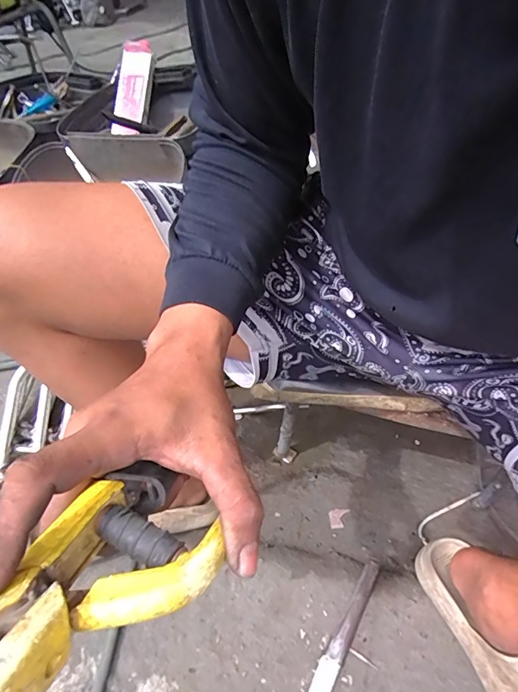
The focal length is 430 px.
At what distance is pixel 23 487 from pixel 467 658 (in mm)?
628

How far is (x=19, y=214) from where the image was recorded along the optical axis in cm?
34.0

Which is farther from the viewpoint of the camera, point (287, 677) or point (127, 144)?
point (127, 144)

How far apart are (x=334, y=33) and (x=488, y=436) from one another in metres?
0.372

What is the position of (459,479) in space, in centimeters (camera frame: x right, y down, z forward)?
(35.7, 23.8, 76.8)

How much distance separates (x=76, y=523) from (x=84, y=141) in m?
1.010

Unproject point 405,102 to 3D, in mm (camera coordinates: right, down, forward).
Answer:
(76, -125, 222)

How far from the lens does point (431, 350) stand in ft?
1.369

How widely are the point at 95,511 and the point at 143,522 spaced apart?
26mm

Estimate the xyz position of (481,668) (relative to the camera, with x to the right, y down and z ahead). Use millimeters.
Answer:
(274, 398, 532)

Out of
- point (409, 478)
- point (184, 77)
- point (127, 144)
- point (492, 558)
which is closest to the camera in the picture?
point (492, 558)

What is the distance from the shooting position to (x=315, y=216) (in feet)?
1.502

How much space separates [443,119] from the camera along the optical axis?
0.213 meters

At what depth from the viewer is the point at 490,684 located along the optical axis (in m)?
0.519

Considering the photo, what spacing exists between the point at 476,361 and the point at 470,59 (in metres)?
0.276

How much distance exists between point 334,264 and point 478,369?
16.9 centimetres

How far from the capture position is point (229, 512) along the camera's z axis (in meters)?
0.214

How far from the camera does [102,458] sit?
0.207m

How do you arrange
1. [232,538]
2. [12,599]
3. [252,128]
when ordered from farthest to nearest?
[252,128], [232,538], [12,599]

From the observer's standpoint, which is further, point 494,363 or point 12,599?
point 494,363

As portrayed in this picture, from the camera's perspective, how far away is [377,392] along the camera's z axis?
550 millimetres

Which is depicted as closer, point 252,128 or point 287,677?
point 252,128

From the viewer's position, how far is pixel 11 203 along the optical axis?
345mm
